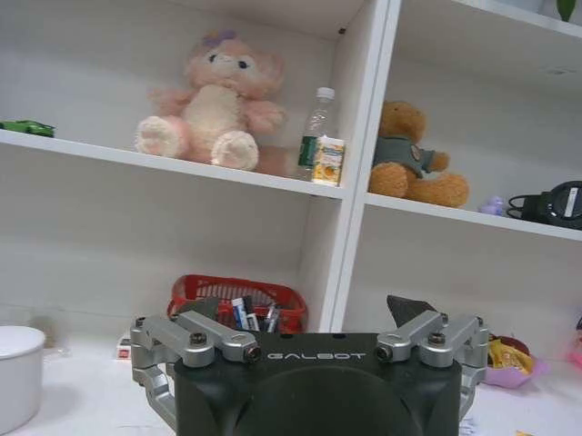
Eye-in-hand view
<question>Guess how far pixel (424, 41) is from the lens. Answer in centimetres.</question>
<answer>About 70.6 centimetres.</answer>
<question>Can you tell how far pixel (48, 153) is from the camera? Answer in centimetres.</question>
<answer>About 71.3 centimetres.</answer>
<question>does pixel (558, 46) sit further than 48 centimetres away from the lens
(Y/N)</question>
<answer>Y.</answer>
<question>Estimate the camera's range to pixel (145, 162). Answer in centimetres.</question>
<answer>About 52.0 centimetres.</answer>
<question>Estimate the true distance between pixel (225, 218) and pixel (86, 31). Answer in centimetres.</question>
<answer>About 46.2 centimetres.</answer>
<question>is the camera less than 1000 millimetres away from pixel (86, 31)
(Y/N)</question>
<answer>Y.</answer>
